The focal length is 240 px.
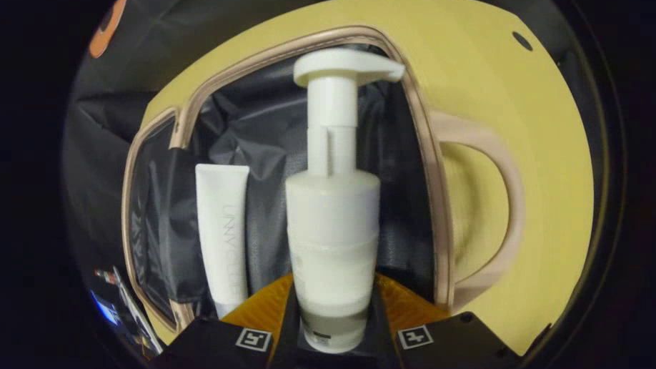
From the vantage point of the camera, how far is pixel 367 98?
20.3 cm

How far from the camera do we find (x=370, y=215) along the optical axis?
9.5cm

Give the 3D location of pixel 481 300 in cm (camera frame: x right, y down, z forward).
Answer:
(15.6, 14.1, 16.2)

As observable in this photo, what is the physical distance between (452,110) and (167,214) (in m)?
0.300

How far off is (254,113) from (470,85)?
249 mm

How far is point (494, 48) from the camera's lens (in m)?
0.188

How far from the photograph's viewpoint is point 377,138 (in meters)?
0.195

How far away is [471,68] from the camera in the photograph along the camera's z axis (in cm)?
19.1

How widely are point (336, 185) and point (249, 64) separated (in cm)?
18.0

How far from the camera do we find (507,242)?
0.107m

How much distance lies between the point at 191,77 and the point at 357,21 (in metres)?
0.315

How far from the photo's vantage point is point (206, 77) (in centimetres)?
30.8

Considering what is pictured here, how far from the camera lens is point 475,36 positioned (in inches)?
7.75

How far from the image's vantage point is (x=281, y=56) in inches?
6.75

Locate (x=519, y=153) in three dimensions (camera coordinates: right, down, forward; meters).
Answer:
(0.199, -0.033, 0.168)

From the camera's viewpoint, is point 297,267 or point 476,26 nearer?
point 297,267

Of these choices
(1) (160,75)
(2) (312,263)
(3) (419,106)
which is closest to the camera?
(2) (312,263)

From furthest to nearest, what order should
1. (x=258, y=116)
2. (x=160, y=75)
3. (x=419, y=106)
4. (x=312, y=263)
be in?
(x=160, y=75)
(x=258, y=116)
(x=419, y=106)
(x=312, y=263)

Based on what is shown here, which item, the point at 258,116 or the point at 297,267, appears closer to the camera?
the point at 297,267

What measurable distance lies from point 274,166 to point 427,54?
0.758 ft

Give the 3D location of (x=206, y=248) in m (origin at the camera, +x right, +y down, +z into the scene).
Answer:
(-0.108, 0.066, 0.171)

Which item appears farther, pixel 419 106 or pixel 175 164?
pixel 175 164

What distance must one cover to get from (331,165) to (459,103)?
0.189 meters
